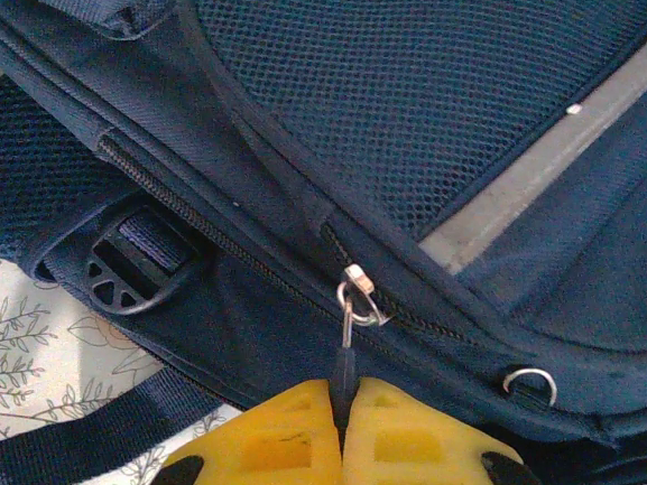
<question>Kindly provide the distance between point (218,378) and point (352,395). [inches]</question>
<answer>~2.8 inches</answer>
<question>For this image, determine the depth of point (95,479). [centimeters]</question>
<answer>~15.8 centimeters</answer>
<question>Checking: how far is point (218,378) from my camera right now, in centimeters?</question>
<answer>~14.0 centimeters</answer>
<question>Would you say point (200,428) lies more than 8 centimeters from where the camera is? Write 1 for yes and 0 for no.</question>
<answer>1</answer>
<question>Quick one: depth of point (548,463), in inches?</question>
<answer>~4.5 inches</answer>
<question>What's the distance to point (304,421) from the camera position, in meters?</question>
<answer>~0.074 meters</answer>
